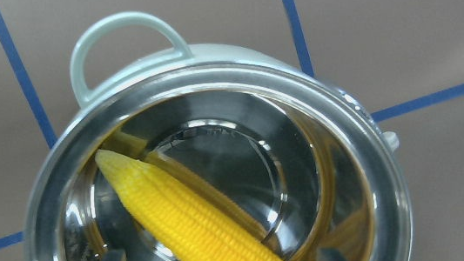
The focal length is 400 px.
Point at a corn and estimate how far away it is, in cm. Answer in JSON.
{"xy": [204, 237], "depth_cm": 28.7}
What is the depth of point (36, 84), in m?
0.347
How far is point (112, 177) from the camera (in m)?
0.285
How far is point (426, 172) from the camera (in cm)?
38.3
